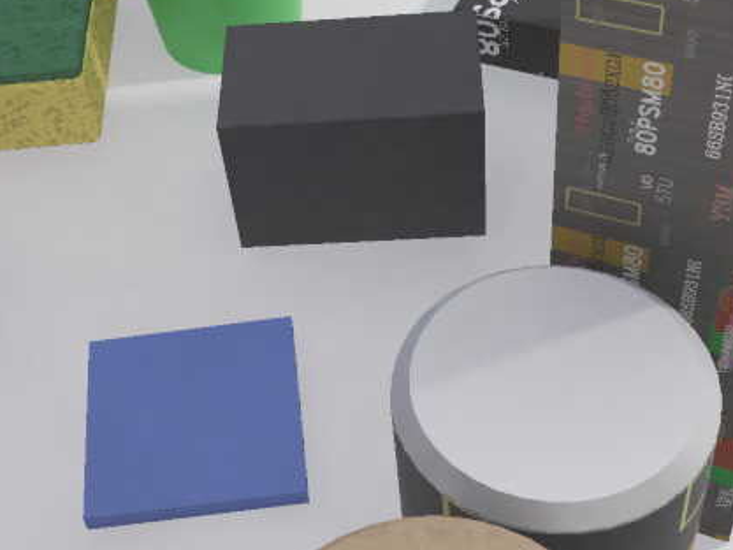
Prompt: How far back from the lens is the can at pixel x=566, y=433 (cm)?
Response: around 26.9 centimeters

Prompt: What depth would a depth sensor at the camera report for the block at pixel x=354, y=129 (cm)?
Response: around 42.8 centimeters

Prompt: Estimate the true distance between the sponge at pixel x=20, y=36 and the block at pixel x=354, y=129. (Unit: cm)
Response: around 14.5 centimeters

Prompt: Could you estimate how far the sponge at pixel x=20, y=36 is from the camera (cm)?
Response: around 49.5 centimeters

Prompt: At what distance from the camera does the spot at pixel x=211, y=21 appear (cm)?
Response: around 50.7 centimeters

